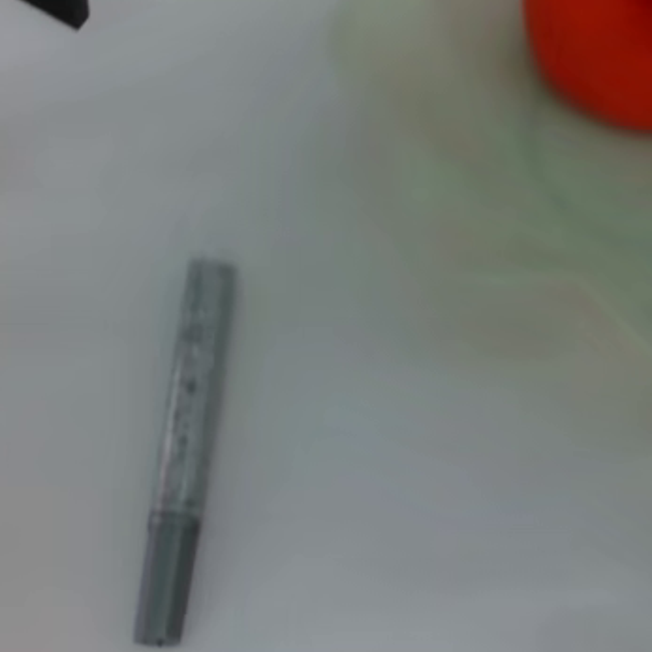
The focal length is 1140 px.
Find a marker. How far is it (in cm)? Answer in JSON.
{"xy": [198, 372], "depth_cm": 31.5}
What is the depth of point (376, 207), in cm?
35.3
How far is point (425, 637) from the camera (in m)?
0.297
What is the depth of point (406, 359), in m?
0.331
